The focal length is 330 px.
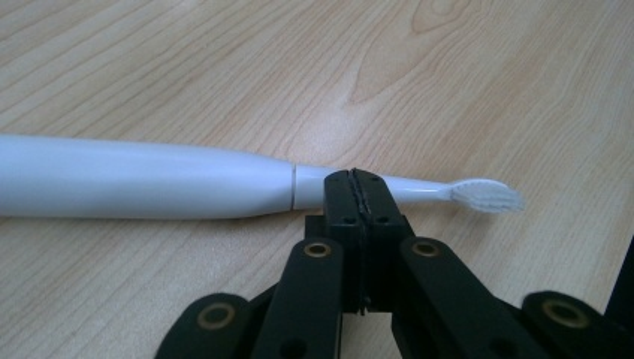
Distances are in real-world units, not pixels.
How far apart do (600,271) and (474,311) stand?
0.118 metres

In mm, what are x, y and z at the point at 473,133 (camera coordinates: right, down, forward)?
(70, -21, 146)

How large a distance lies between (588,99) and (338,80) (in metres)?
0.130

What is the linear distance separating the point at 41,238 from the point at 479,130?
175 millimetres

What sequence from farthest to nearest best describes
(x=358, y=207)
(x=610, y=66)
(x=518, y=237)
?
(x=610, y=66)
(x=518, y=237)
(x=358, y=207)

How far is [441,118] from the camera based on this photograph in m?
0.146

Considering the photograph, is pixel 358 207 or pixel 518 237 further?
pixel 518 237

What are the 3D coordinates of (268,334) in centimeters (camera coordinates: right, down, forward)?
(-0.8, 2.4, 5.1)

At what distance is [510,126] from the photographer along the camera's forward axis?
5.93 inches

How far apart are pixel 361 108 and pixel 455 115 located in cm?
4.4

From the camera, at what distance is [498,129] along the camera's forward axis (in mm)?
149

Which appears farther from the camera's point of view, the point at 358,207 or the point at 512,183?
the point at 512,183

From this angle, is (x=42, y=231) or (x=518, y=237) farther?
(x=518, y=237)

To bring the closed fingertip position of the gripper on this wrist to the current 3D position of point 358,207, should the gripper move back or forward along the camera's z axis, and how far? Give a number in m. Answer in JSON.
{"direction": "back", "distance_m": 0.029}

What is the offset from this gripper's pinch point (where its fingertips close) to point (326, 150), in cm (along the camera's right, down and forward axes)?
(-0.6, -1.9, 1.9)

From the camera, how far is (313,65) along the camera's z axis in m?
0.147

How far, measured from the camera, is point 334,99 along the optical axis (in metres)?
0.142

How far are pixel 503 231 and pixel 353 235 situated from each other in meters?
0.086

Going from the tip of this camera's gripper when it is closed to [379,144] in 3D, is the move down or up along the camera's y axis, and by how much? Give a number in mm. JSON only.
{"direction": "up", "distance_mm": 22}

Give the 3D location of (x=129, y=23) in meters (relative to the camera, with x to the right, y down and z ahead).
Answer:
(-0.083, -0.069, 0.141)

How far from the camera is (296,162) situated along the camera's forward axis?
0.423 feet

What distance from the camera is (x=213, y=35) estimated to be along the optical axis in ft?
0.477

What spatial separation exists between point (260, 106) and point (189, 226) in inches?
2.20

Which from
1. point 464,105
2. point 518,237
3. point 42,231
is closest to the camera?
point 42,231

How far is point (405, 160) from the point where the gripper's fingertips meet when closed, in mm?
39

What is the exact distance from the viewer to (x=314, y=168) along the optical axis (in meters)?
0.103

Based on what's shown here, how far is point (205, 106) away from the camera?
0.132 m
